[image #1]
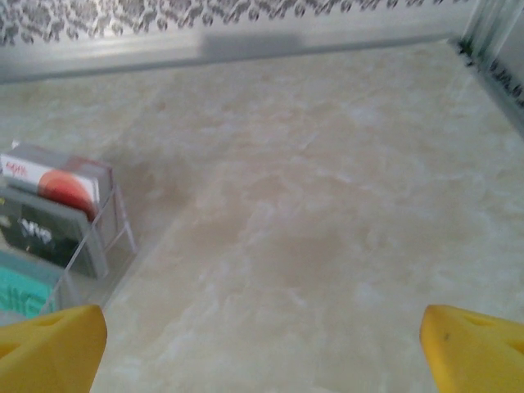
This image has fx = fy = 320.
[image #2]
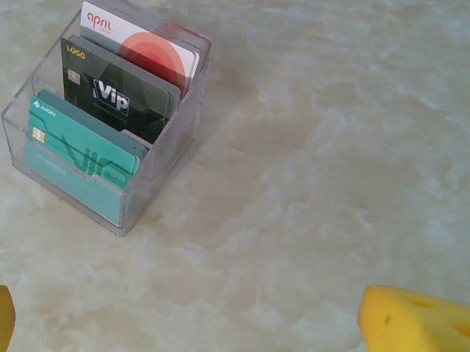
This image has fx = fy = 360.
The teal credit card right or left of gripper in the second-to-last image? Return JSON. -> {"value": "left"}
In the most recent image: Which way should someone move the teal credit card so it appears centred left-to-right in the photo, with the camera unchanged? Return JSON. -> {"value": "right"}
